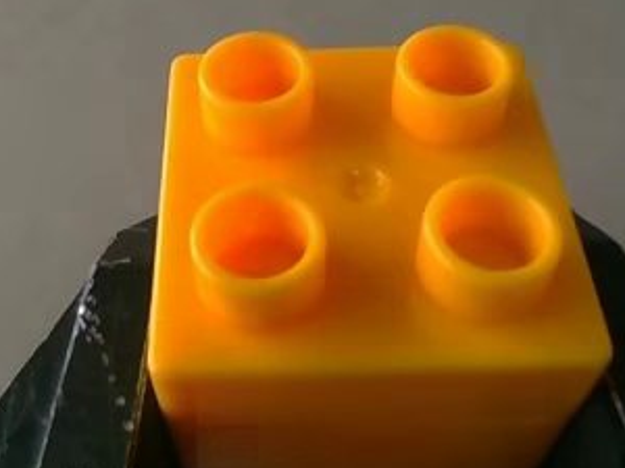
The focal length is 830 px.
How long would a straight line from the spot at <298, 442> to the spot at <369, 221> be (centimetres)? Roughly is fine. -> 2
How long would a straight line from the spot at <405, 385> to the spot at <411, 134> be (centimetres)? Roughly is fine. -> 2
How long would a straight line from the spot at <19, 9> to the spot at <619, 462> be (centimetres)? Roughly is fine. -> 12
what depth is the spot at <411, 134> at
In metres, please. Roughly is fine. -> 0.07
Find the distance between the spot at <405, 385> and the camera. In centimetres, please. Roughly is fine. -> 6
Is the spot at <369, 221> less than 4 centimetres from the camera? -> No
